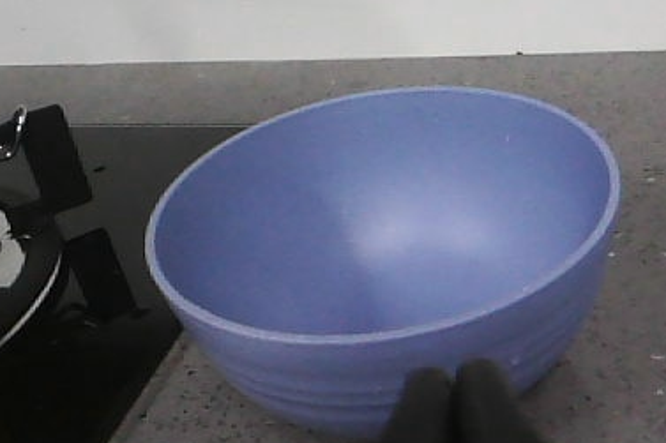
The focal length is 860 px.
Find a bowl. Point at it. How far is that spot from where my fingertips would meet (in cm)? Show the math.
Where the fingertips would meet: pixel (463, 428), depth ~ 11.7 cm
Bowl: pixel (393, 247), depth ~ 34.6 cm
Ahead = object depth - fingertip depth = 34.6 - 11.7 = 22.9 cm
Right of the fingertips ~ -2.7 cm
Down from the fingertips ~ -1.0 cm
Straight-line distance = sqrt(ahead**2 + right**2 + down**2) = sqrt(22.9**2 + (-2.7)**2 + (-1.0)**2) = 23.1 cm
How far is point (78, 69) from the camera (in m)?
0.592
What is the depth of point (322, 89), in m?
0.524
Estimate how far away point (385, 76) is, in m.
0.531
